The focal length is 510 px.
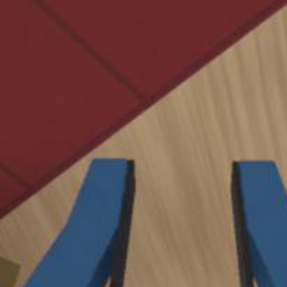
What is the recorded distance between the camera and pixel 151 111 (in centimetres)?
14.5

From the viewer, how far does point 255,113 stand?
14.3 centimetres

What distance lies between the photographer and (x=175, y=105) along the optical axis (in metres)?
0.143

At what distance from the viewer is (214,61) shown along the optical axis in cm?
13.4
